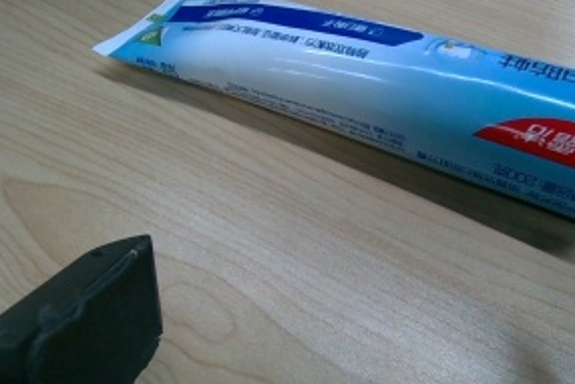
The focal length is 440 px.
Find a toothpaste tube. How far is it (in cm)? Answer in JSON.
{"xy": [553, 133], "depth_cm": 10.9}
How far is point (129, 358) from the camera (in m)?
0.075
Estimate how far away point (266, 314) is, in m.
0.120
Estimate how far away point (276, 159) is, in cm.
14.9
